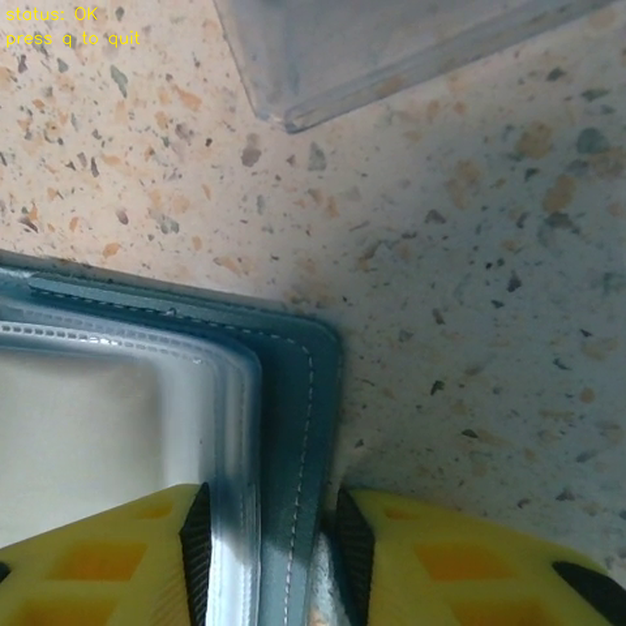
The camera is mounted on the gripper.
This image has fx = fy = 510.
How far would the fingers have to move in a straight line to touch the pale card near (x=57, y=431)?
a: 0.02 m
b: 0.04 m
b: 0.04 m

